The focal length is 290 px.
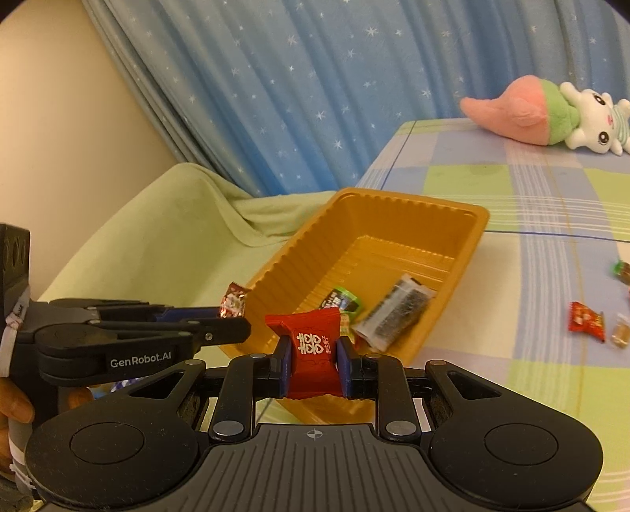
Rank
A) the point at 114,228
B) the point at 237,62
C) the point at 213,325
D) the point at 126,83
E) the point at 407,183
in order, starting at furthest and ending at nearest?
the point at 126,83
the point at 114,228
the point at 237,62
the point at 407,183
the point at 213,325

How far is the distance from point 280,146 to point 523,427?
1125 mm

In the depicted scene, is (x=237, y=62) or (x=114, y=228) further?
(x=114, y=228)

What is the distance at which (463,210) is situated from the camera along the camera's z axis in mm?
286

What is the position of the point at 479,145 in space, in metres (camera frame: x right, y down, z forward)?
(0.322, -0.249, 0.470)

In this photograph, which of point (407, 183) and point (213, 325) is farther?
point (407, 183)

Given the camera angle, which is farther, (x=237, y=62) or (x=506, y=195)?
(x=237, y=62)

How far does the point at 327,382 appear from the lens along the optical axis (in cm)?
12.3

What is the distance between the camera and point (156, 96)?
3.096 feet

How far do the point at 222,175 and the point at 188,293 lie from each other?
0.54 m

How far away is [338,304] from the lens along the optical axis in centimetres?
32.3

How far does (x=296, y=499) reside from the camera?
3.8cm

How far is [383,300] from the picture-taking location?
0.30 metres

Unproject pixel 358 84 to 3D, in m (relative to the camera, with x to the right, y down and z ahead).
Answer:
(0.126, -0.533, 0.704)

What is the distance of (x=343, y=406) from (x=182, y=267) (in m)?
0.97

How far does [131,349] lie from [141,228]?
1.00 metres

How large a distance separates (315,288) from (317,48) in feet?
2.32

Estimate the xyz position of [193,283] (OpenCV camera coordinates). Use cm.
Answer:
(-47.6, 4.2, 110.3)

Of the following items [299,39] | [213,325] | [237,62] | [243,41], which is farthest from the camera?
[237,62]

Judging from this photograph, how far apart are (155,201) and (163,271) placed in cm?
27.0

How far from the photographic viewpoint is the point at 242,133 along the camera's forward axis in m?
1.05

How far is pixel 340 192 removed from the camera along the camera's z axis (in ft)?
1.31

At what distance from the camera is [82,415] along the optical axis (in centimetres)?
4.9
